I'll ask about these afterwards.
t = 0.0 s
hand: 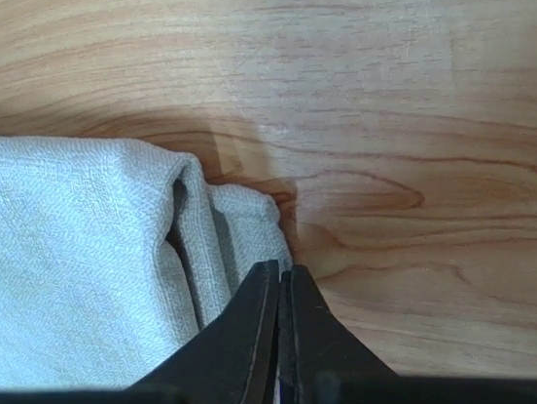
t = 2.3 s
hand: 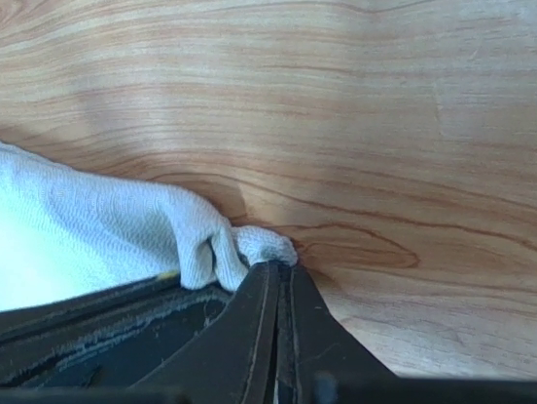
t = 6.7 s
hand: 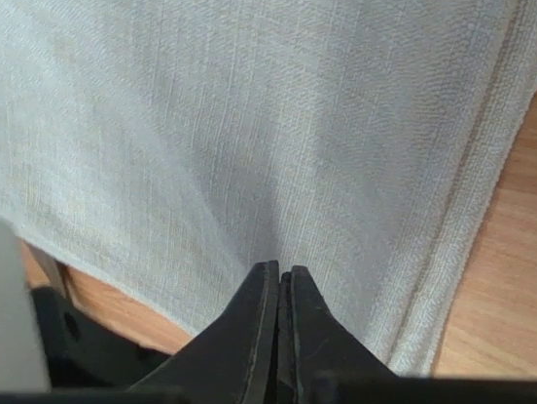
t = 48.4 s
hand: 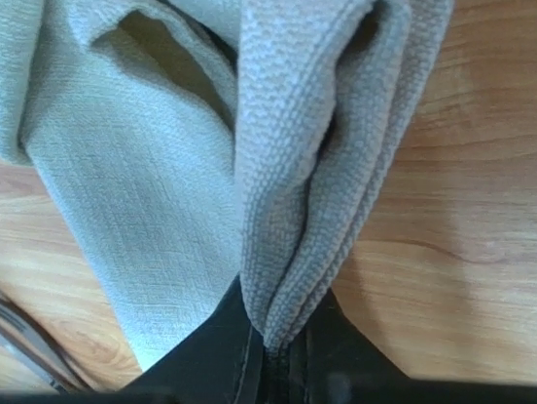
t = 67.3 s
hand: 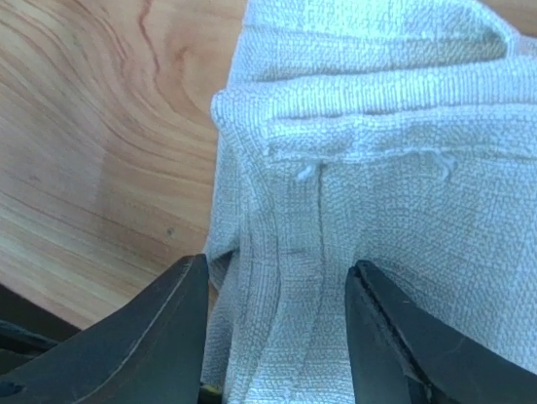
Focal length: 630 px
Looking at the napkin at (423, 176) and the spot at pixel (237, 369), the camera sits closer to the napkin at (423, 176).
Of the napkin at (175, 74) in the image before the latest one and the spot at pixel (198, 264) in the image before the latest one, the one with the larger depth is the spot at pixel (198, 264) in the image before the latest one.
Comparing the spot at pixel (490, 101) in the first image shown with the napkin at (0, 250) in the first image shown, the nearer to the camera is the spot at pixel (490, 101) in the first image shown.
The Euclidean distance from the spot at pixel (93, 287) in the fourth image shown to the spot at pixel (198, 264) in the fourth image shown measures 12.4 cm.
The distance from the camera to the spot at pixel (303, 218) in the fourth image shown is 9.8 cm.
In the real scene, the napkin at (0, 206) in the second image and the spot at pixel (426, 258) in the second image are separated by 15.0 cm, point to point.
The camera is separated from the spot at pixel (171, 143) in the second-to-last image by 15.1 cm.
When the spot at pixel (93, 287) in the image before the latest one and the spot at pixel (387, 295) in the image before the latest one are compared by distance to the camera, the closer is the spot at pixel (387, 295) in the image before the latest one.
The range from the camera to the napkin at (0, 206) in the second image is 21.2 cm.
